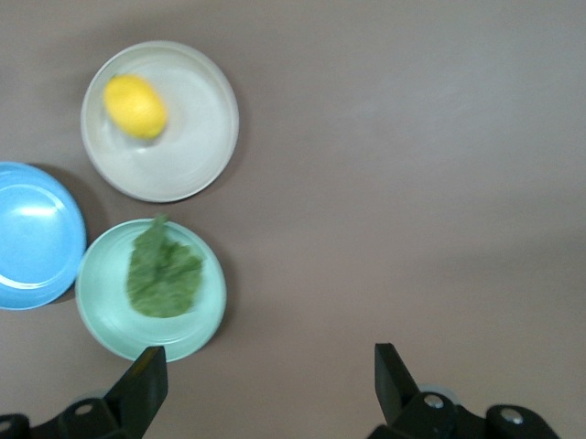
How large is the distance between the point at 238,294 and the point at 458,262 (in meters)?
0.30

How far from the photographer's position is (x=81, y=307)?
0.46m

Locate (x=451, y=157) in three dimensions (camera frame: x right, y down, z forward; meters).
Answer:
(0.205, -0.083, 0.463)

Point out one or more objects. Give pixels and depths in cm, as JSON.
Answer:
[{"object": "lettuce", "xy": [163, 273], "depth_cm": 46.4}, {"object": "lemon", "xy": [135, 106], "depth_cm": 40.3}]

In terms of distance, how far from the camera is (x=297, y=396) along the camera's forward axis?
504mm

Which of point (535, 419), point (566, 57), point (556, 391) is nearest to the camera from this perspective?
point (535, 419)

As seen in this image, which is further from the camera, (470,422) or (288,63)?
(288,63)

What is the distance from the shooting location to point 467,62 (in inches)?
17.68

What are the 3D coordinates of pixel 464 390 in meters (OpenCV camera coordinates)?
(0.240, 0.241, 0.497)

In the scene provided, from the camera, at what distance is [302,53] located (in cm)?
45.3

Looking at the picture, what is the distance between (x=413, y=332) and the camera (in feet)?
1.60

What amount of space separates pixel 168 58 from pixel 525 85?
1.490 ft

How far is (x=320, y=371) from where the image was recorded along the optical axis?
0.50 metres

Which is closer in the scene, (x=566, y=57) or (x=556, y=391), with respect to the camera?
(x=566, y=57)

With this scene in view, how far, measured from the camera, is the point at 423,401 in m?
0.10

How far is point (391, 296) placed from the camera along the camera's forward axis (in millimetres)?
485

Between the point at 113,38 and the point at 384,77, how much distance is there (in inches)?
13.91

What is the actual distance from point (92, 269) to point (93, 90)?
22.8 cm
